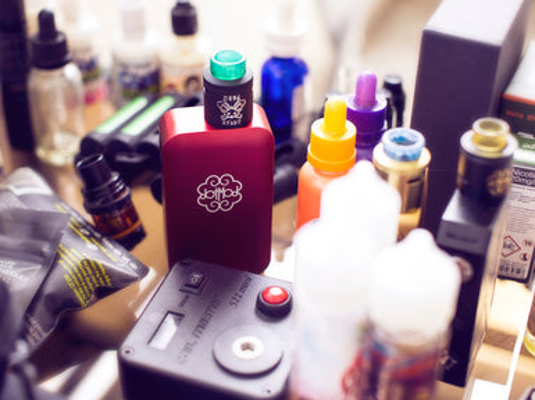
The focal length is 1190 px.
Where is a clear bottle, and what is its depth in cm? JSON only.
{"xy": [54, 95], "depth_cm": 81.8}
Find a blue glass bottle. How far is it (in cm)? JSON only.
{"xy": [284, 71], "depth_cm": 79.6}
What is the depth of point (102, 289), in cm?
69.8
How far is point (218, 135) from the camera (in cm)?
66.3
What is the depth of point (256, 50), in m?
1.065
